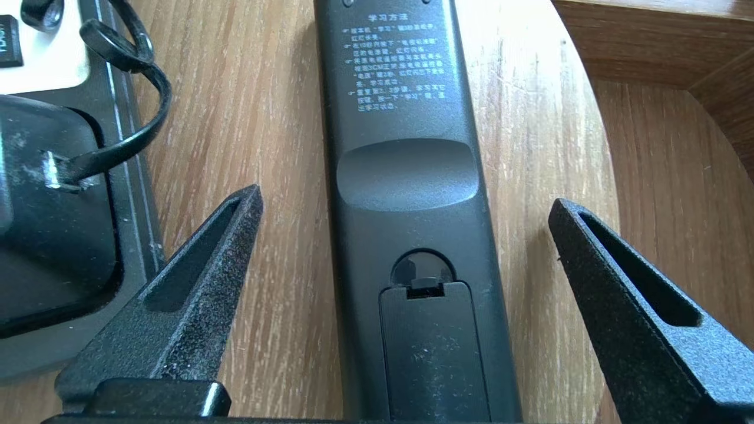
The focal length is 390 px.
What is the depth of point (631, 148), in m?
0.238
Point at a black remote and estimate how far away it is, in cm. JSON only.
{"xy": [425, 345], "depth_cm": 9.4}
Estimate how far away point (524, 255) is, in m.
0.122
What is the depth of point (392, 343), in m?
0.095
